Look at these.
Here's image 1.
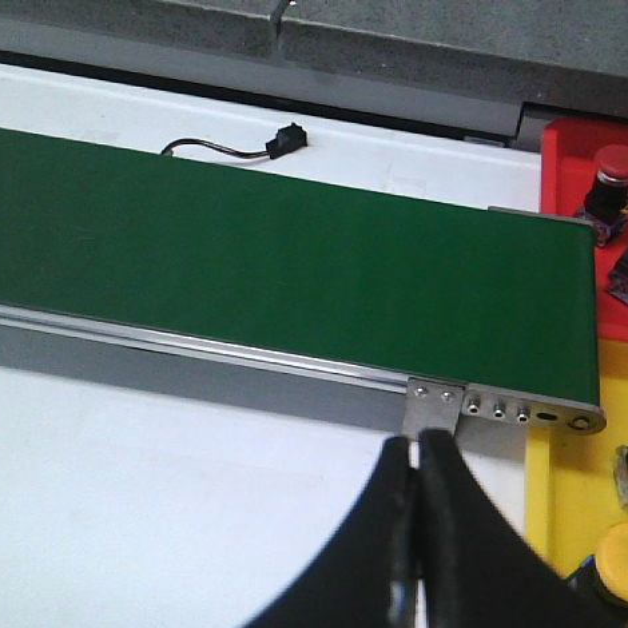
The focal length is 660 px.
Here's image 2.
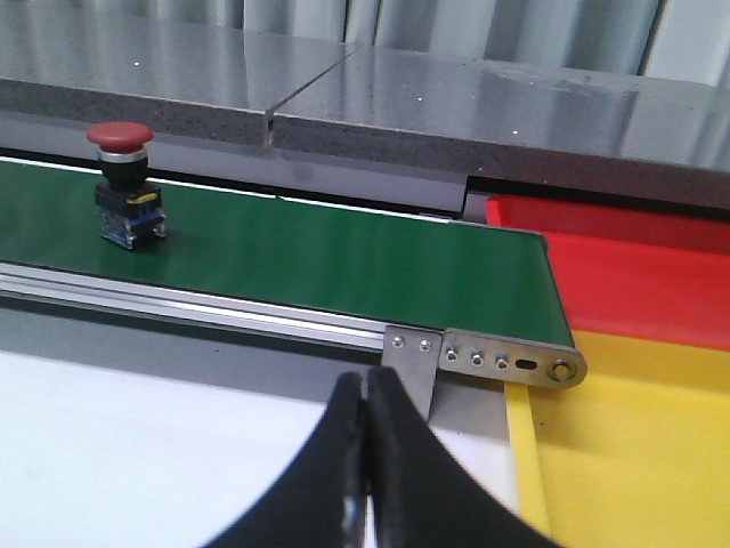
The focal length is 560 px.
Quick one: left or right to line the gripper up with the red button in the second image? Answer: Left.
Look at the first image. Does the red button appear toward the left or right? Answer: Right.
